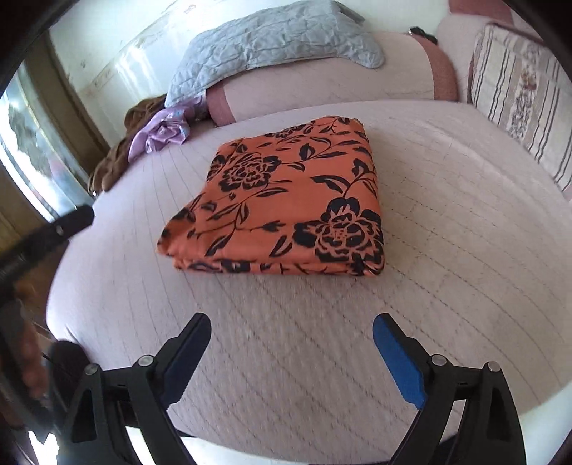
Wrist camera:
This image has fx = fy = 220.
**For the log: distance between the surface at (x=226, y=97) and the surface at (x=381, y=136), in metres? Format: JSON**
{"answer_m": 0.483}

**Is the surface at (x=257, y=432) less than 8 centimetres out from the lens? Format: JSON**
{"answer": false}

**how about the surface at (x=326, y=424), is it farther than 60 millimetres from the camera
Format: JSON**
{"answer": true}

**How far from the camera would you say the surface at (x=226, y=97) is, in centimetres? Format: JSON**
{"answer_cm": 53.3}

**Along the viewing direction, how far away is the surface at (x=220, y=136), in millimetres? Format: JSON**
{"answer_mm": 486}

